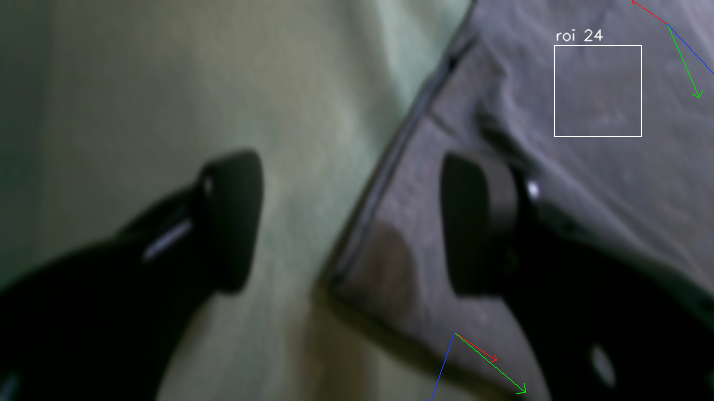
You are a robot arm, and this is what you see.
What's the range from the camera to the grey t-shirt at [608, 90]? Approx. 0.196 m
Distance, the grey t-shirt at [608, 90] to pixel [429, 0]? Approx. 0.115 m
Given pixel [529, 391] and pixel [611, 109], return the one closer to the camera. Pixel [529, 391]
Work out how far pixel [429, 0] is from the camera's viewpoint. Approx. 0.191 m
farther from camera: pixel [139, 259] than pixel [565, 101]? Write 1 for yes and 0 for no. 0
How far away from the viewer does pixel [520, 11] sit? Approx. 0.199 m
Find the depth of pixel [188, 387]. Approx. 0.135 m
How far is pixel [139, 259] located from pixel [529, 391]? Approx. 0.164 m
